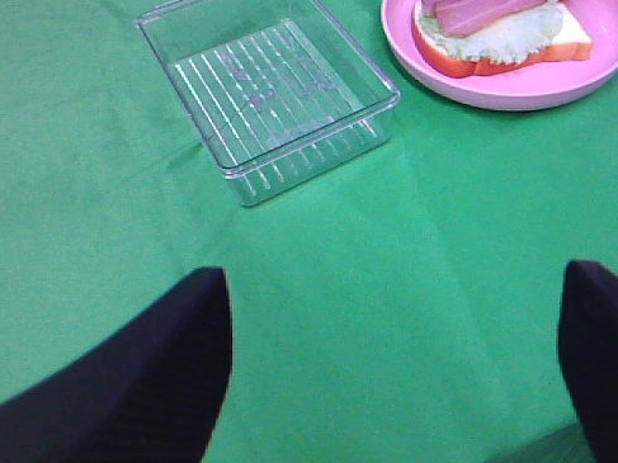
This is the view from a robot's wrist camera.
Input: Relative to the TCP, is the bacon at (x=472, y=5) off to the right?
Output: Yes
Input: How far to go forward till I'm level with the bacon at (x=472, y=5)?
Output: 42.5 centimetres
